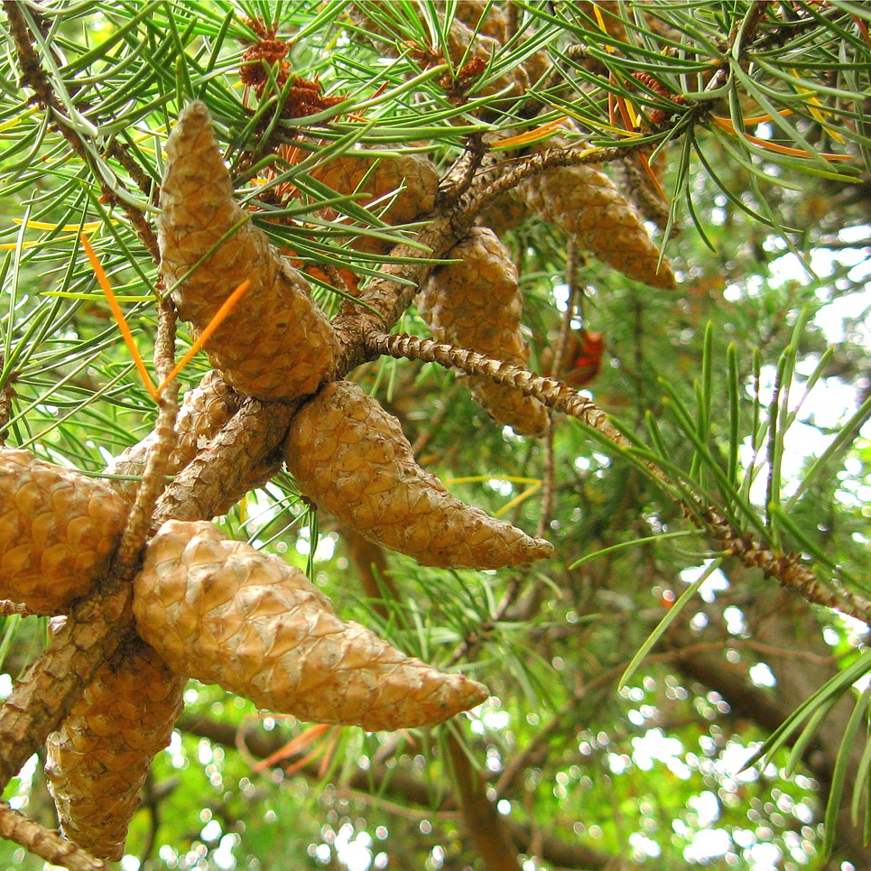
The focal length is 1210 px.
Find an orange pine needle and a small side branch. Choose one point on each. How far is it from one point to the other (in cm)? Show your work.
Orange pine needle: at (119, 318), depth ≈ 15.9 cm
Small side branch: at (158, 447), depth ≈ 15.3 cm
Offset across the image ≈ 1.8 cm
Depth offset = 15.9 − 15.3 = 0.6 cm
Straight-line distance = √(offset across the image² + depth offset²) = √(1.8² + 0.6²) = 1.9 cm
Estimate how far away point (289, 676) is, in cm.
14.5
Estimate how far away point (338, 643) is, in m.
0.15
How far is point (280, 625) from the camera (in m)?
0.15
